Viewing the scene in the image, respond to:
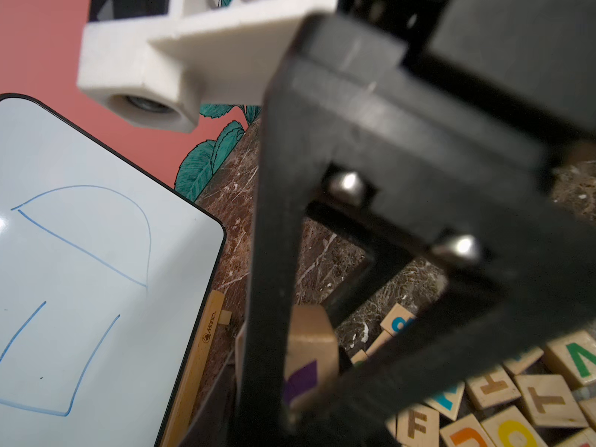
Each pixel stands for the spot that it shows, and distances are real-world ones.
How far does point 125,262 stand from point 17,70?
1.168 feet

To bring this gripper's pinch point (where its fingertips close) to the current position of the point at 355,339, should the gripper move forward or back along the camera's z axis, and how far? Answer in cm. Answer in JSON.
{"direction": "forward", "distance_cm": 20.1}

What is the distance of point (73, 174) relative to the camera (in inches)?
10.79

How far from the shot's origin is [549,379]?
206 mm

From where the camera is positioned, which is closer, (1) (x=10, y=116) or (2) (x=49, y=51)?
(1) (x=10, y=116)

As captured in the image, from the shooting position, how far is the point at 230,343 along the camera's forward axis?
352 mm

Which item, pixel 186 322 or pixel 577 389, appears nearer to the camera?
pixel 577 389

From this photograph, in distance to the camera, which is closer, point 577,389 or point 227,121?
point 577,389

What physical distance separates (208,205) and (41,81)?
1.106 ft

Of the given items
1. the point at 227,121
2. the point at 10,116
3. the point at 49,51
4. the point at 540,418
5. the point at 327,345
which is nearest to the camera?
the point at 327,345

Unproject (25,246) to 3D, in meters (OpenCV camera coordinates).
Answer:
(-0.265, 0.021, 0.227)

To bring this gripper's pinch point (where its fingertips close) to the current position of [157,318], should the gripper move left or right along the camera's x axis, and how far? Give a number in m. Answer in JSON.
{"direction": "left", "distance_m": 0.164}

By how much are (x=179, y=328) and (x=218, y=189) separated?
1.151 feet

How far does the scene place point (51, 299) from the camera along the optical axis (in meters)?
0.231

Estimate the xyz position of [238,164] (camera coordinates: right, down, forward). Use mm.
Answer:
(-152, -141, 625)

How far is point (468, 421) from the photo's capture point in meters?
0.208

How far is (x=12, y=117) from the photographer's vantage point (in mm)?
247

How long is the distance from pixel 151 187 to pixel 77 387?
22.2cm

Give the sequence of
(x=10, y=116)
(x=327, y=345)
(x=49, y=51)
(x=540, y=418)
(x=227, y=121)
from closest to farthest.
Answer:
(x=327, y=345)
(x=540, y=418)
(x=10, y=116)
(x=49, y=51)
(x=227, y=121)

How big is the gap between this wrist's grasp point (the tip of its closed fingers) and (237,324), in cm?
29.6

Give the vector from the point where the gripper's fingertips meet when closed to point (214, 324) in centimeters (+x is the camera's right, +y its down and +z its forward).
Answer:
(-10.3, 7.5, 22.7)

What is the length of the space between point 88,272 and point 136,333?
0.081 m

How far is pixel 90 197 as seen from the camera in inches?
11.04

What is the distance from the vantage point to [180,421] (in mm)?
263

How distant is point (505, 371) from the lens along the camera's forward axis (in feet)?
0.723

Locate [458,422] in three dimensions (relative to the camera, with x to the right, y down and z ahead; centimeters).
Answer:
(12.5, 14.6, 20.9)

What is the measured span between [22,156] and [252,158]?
0.420 m
